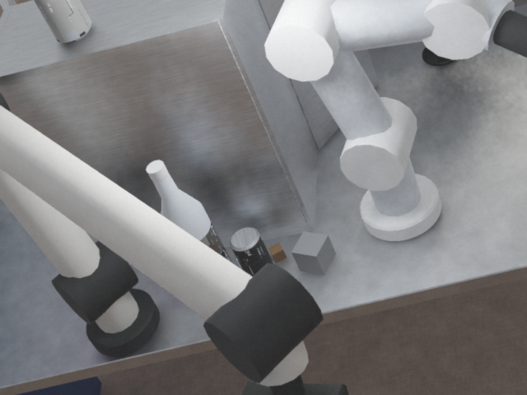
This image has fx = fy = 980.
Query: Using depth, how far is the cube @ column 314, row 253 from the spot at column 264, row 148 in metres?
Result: 0.20 m.
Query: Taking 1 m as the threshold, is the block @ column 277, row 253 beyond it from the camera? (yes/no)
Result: Yes.
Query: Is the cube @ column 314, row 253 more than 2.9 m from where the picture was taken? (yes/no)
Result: No.
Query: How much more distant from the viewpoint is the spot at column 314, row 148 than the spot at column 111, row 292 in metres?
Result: 0.27 m.
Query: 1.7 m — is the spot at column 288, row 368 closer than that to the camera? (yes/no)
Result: Yes.
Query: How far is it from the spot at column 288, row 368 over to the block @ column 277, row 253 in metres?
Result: 0.56 m.
